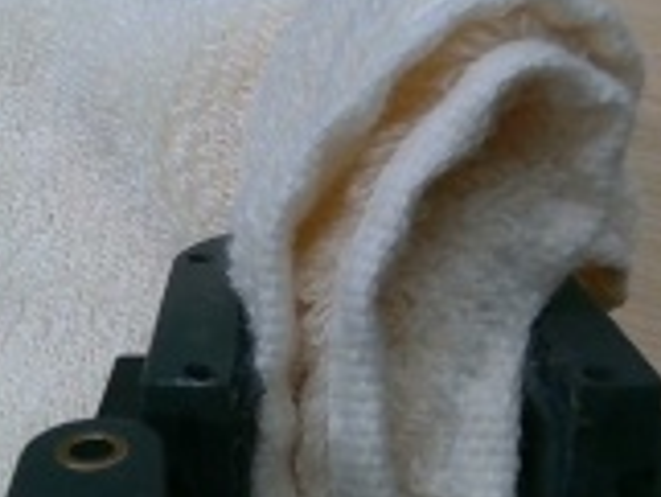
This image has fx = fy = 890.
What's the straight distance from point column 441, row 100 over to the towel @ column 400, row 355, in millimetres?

23 millimetres

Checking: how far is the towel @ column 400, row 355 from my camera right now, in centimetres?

8.1 centimetres

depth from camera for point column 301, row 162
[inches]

3.2 inches

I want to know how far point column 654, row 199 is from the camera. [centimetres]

20.8 centimetres

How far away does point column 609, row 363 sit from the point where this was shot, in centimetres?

7.6 centimetres

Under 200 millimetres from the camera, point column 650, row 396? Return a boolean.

true

